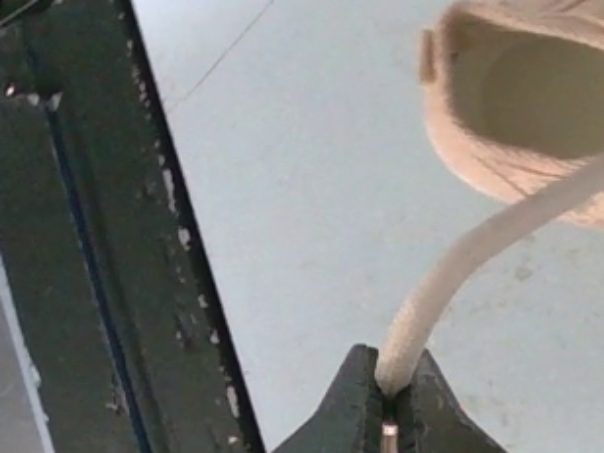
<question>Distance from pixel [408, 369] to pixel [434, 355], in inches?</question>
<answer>8.6 inches</answer>
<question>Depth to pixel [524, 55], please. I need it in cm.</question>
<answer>23.7 centimeters</answer>
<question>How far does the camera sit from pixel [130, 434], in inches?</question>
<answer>16.5 inches</answer>
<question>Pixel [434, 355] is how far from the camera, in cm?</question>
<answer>33.7 centimeters</answer>
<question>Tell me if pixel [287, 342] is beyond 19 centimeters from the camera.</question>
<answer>Yes</answer>
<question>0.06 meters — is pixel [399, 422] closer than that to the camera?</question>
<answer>No</answer>
